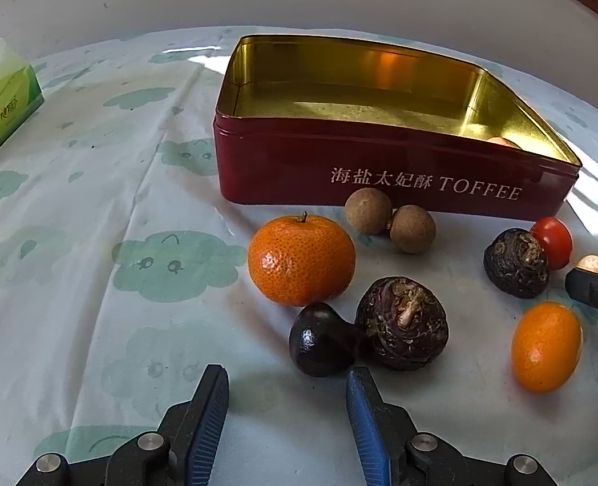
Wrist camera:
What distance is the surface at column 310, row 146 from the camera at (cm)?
The depth is 16.5 cm.
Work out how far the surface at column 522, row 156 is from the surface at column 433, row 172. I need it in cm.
It comes to 5.7 cm.
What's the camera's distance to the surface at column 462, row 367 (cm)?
It's roughly 13.1 cm from the lens.
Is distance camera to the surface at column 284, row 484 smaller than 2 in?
no
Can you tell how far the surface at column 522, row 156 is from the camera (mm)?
167 mm or so.
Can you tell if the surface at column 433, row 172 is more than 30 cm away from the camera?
no
